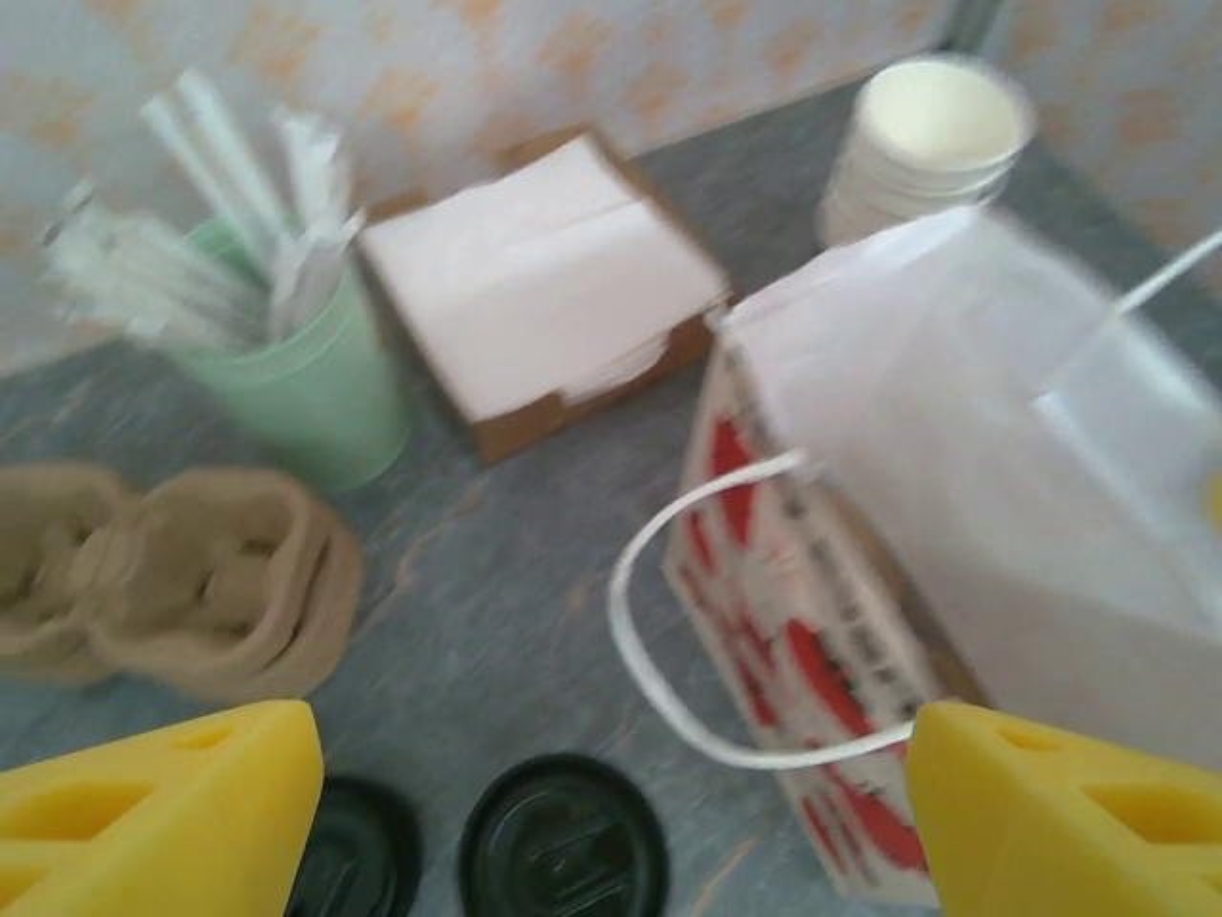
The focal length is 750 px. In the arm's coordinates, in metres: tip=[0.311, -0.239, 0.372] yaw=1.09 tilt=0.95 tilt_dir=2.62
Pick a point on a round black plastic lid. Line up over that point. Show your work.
Round black plastic lid: pixel (562, 841)
Where the gripper would land: (589, 830)
Gap right in the picture ≈ -0.011 m
Gap up in the picture ≈ -0.003 m
Picture right, in the arm's axes = (cos(yaw), sin(yaw)) = (cos(1.09), sin(1.09)) = (0.462, 0.887)
Picture up, in the arm's axes = (-sin(yaw), cos(yaw)) = (-0.887, 0.462)
Move = gap right × picture right + gap up × picture up = -0.011 × (0.462, 0.887) + (-0.003) × (-0.887, 0.462) = (-0.002, -0.011) m
Target = tip + move = (0.311, -0.239) + (-0.002, -0.011) = (0.309, -0.250) m
Length of the move = √((-0.002)² + (-0.011)²) = 0.011 m
Lined up before moving (within 0.02 m)? 0.011 < 0.02, so yes
